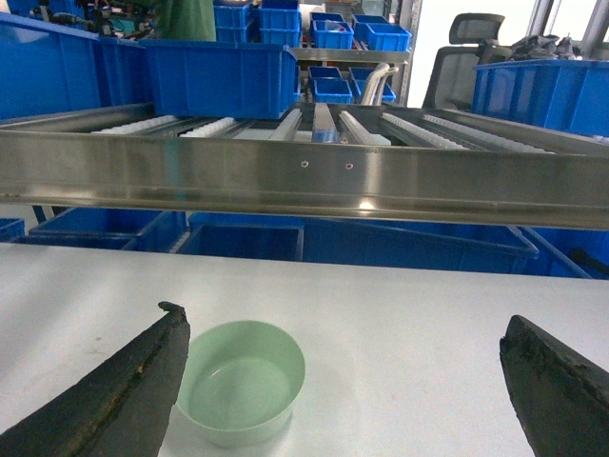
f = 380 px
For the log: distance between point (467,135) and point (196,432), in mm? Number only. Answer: 887
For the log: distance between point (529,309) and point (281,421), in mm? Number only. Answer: 379
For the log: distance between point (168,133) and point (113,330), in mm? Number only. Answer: 536
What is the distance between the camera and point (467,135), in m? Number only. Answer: 0.945
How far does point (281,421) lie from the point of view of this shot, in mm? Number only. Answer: 320
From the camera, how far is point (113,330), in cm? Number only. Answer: 43.8
